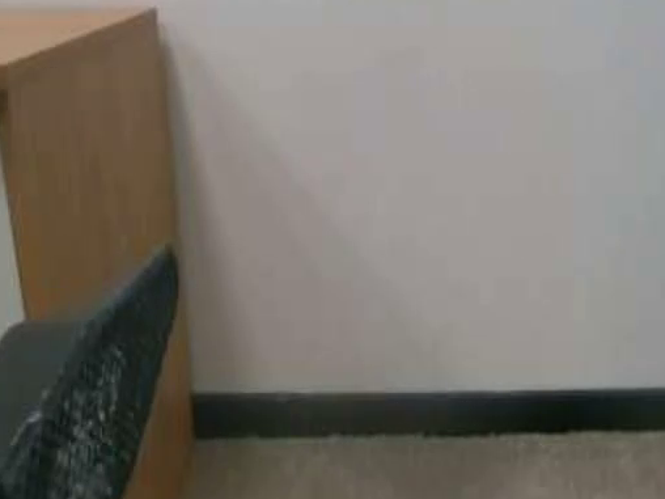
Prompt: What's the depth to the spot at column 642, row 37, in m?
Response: about 0.739 m

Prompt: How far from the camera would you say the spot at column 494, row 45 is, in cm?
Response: about 75.2 cm

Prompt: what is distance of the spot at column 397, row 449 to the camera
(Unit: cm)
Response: about 87.1 cm

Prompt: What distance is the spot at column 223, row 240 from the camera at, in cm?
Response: about 84.2 cm

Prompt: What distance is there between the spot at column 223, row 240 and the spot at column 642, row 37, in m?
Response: about 0.558 m

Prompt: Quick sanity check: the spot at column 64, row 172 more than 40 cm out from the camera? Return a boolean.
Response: true

